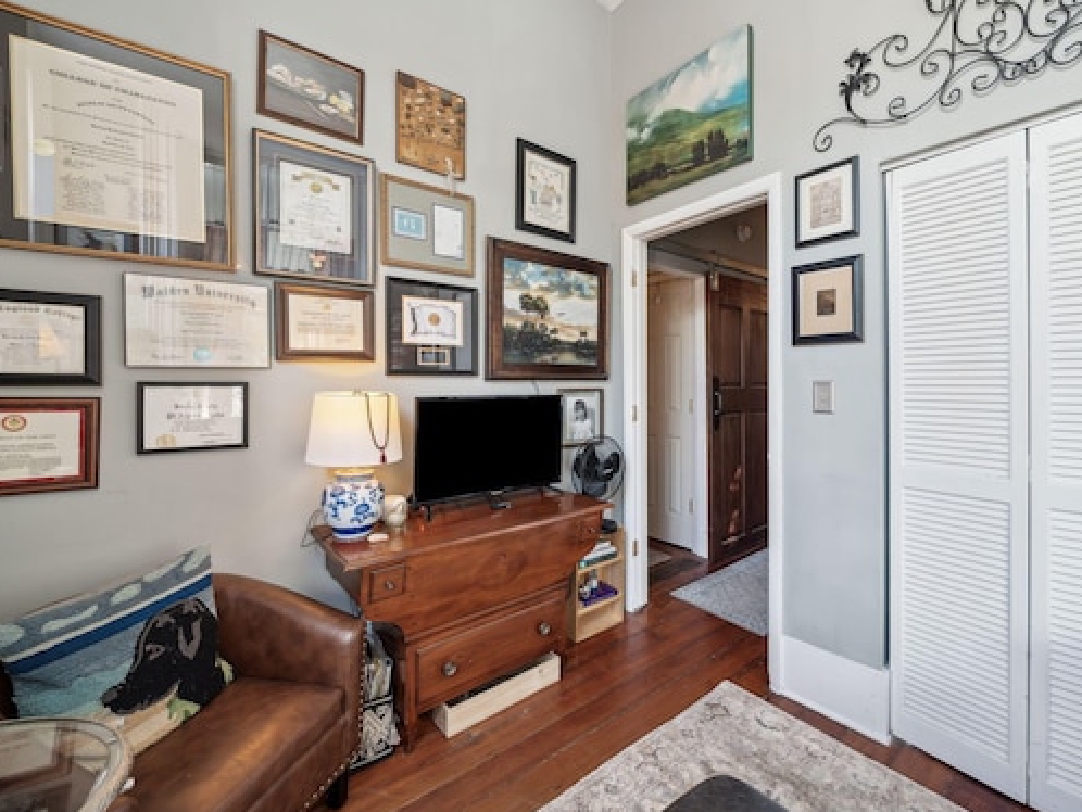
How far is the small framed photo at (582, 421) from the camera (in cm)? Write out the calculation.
Edge pixels: (580, 388), (580, 445)
Physical size ≈ 31.8 cm
Size in pixels = 445 - 388 = 57 px
Focal length ≈ 480 px
Depth = focal length * physical size / size in pixels = 480 * 31.8 / 57 = 267.8 cm
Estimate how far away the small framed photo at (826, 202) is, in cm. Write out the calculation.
Edge pixels: (857, 157), (797, 247)
Physical size ≈ 42.5 cm
Size in pixels = sqrt((857 - 797)^2 + (247 - 157)^2) = 108 px
Depth = focal length * physical size / size in pixels = 480 * 42.5 / 108 = 188.9 cm
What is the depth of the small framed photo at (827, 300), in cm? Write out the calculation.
Edge pixels: (827, 260), (827, 343)
Physical size ≈ 32.3 cm
Size in pixels = 343 - 260 = 83 px
Depth = focal length * physical size / size in pixels = 480 * 32.3 / 83 = 186.8 cm
